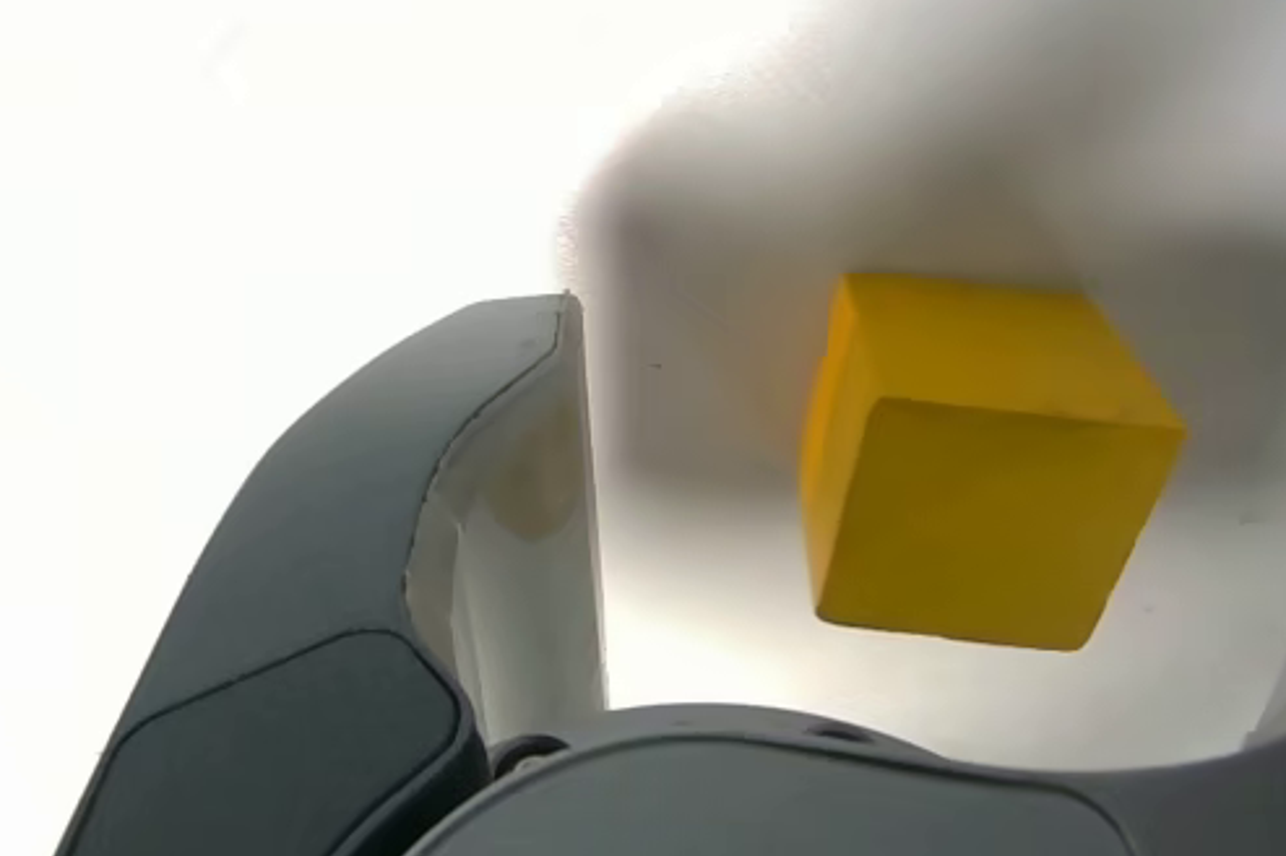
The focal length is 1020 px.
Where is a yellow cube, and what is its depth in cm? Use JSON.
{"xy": [982, 456], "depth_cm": 13.4}
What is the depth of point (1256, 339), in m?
0.162
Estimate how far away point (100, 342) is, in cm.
18.9
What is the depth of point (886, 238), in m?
0.161
